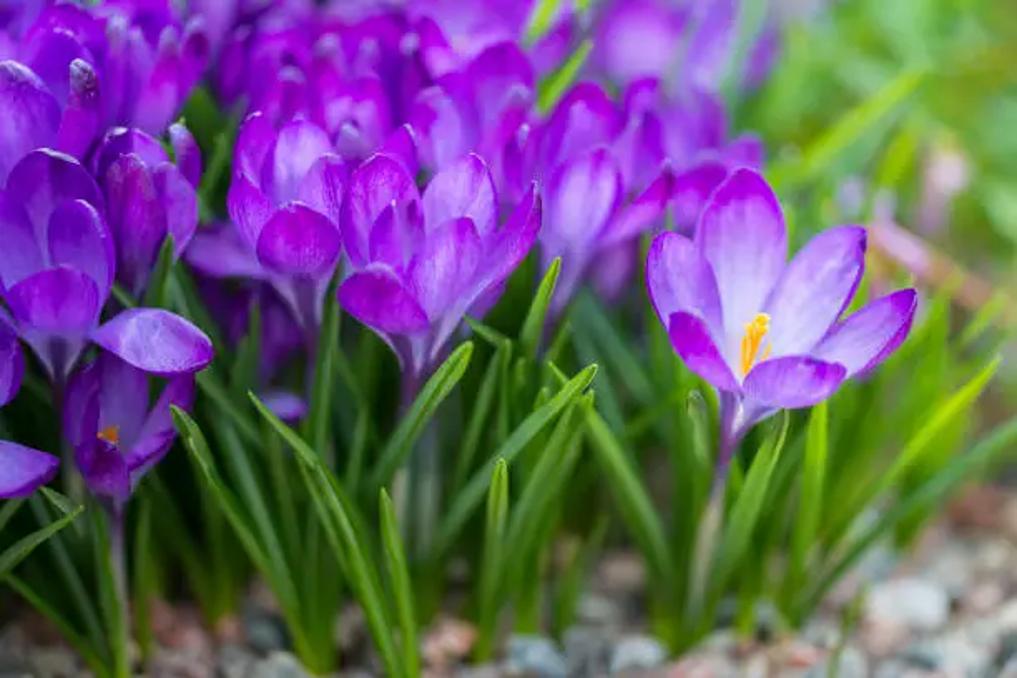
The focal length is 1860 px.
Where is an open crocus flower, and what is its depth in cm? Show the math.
Location: (770, 306)
Edges: (660, 236), (866, 369)
Apparent size = sqrt((866 - 660)^2 + (369 - 236)^2) = 245 px
Physical size ≈ 4.6 cm
Depth = focal length * physical size / apparent size = 1860 * 4.6 / 245 = 34.9 cm
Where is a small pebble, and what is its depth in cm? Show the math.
Location: (909, 604)
Edges: (868, 599), (949, 609)
Apparent size = sqrt((949 - 868)^2 + (609 - 599)^2) = 82 px
Physical size ≈ 1.9 cm
Depth = focal length * physical size / apparent size = 1860 * 1.9 / 82 = 43.1 cm
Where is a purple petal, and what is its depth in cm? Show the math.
Location: (743, 248)
Edges: (736, 354), (745, 170)
Apparent size = sqrt((745 - 736)^2 + (354 - 170)^2) = 184 px
Physical size ≈ 3.5 cm
Depth = focal length * physical size / apparent size = 1860 * 3.5 / 184 = 35.4 cm
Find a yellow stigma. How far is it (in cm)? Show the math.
Location: (755, 341)
Edges: (743, 376), (763, 313)
Apparent size = sqrt((763 - 743)^2 + (376 - 313)^2) = 66 px
Physical size ≈ 1.2 cm
Depth = focal length * physical size / apparent size = 1860 * 1.2 / 66 = 33.8 cm
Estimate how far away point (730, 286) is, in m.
0.355
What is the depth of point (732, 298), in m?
0.355
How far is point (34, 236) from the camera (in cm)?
33.3
